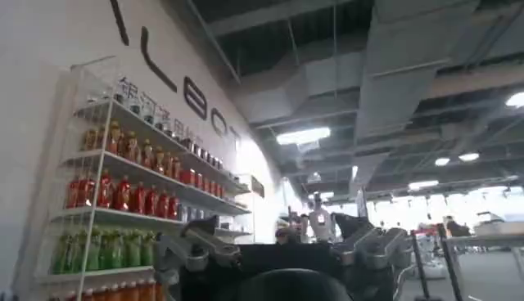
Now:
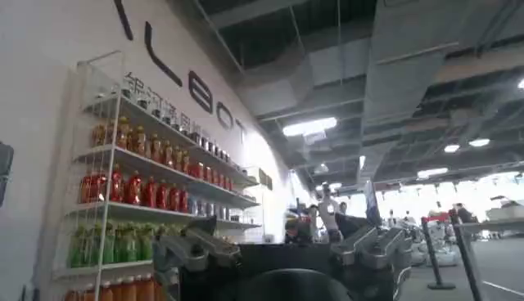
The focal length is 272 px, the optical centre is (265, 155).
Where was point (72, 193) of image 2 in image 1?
[58, 198]
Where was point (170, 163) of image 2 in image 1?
[161, 169]
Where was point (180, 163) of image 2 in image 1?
[171, 169]
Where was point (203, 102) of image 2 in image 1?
[197, 108]
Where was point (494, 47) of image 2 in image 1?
[484, 65]
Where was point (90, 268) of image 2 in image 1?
[73, 275]
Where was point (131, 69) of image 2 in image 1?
[125, 73]
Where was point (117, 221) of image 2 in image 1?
[103, 227]
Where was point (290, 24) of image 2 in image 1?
[286, 34]
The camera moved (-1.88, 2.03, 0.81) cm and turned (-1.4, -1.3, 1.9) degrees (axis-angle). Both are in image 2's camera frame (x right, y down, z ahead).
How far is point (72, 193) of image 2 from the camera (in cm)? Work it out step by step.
Match in image 1: (58, 198)
Lens distortion: small
Corrected for the turn = (58, 198) rotated by (1.4, 1.3, -1.9) degrees = (70, 197)
Parallax in y = 197 - 193 = 4 px, too small to triangulate
Depth: about 143.4 cm
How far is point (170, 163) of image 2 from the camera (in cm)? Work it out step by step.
Match in image 1: (161, 169)
Lens distortion: small
Corrected for the turn = (161, 169) rotated by (1.4, 1.3, -1.9) degrees = (169, 166)
Parallax in y = 166 - 163 = 3 px, too small to triangulate
Depth: about 204.4 cm
